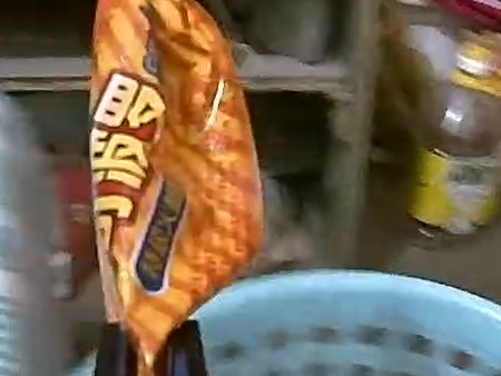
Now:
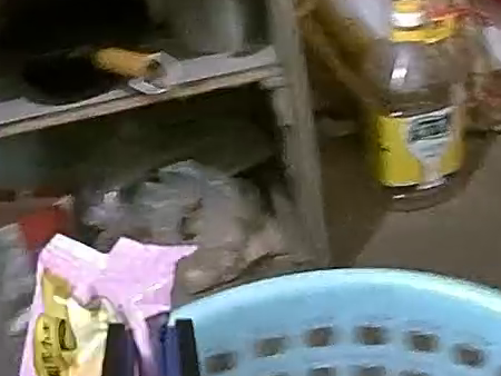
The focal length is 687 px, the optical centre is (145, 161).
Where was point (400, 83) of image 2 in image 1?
[452, 125]
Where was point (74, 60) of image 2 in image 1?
hidden
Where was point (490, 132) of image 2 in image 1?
out of view
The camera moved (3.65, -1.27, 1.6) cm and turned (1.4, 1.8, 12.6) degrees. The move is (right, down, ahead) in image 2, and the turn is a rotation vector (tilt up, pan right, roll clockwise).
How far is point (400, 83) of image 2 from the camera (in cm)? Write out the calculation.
Same point in image 1: (452, 125)
Lens distortion: too large to triangulate
Estimated depth ≈ 99.6 cm
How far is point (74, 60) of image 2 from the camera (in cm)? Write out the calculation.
Same point in image 1: hidden, so can't triangulate
Estimated depth ≈ 80.4 cm
